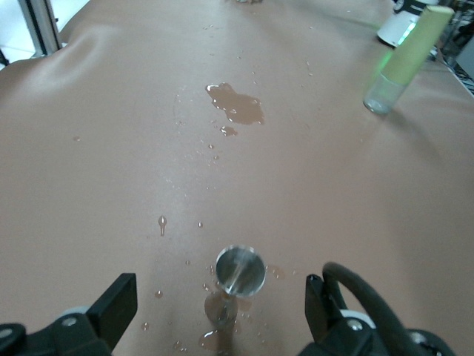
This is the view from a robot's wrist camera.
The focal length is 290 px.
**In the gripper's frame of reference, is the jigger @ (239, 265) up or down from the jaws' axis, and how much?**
2.9 centimetres down

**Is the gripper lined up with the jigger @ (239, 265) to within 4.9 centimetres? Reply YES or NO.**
YES

